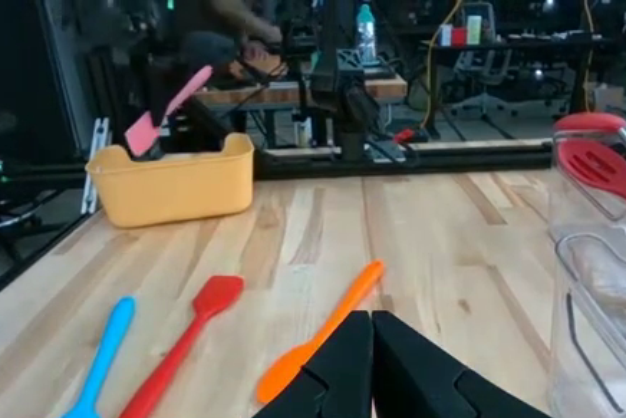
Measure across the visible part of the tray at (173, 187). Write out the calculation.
True span: about 19.0 cm
Opposite edges: (95, 189), (253, 174)
Apparent span = sqrt((253 - 95)^2 + (189 - 174)^2) = 159 px
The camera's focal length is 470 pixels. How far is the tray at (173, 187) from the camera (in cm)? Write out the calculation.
Depth = focal length * true span / apparent span = 470 * 19.0 / 159 = 56.2 cm
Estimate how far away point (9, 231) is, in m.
2.449
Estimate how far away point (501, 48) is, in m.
3.598
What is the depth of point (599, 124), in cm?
48.1
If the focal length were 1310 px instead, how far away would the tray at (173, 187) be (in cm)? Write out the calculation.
Depth = focal length * true span / apparent span = 1310 * 19.0 / 159 = 156.5 cm
